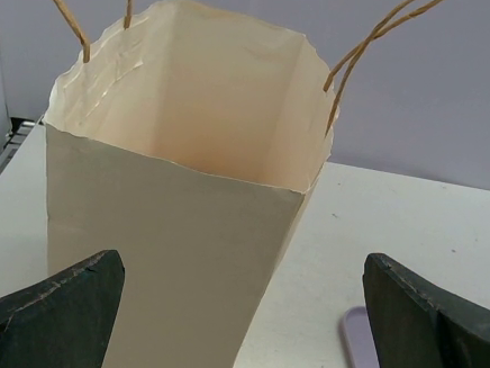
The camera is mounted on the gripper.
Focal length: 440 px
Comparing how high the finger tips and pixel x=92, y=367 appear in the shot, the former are higher.
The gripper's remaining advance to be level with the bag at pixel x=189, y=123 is 27.9 cm.
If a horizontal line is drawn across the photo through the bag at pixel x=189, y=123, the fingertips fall below it.
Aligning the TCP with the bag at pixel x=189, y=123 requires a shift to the left.
